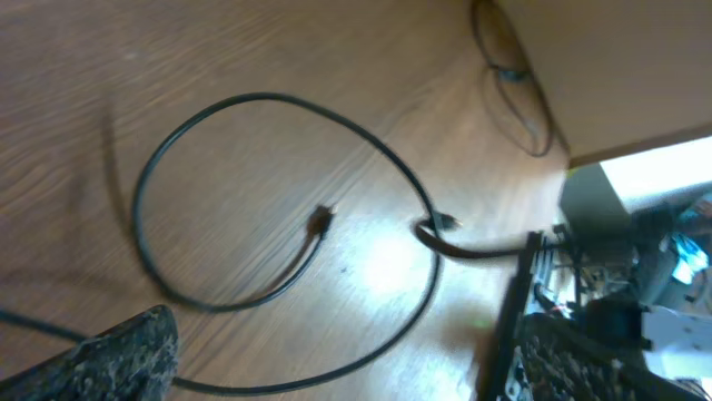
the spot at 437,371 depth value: 43 centimetres
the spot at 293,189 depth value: 35 centimetres
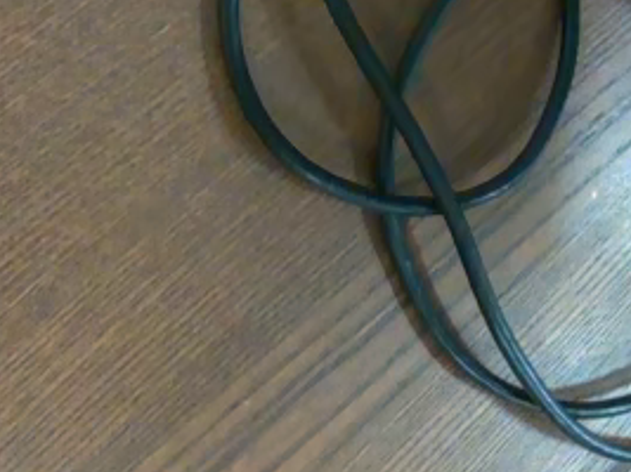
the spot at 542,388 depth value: 23 centimetres
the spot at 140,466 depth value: 21 centimetres
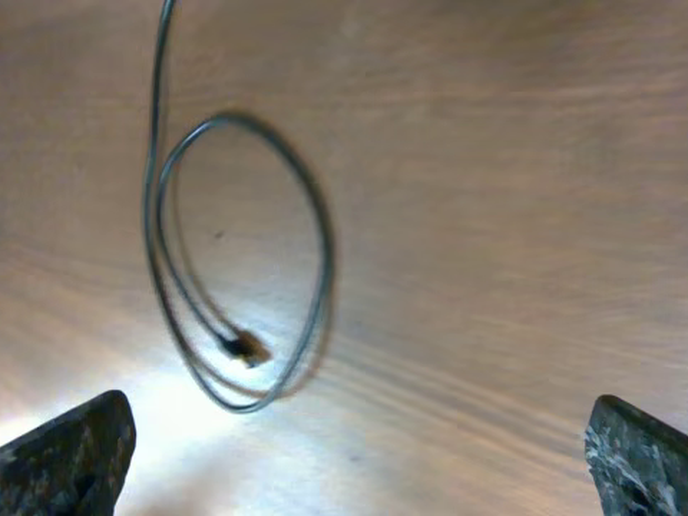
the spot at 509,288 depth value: 23 centimetres
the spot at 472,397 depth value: 25 centimetres
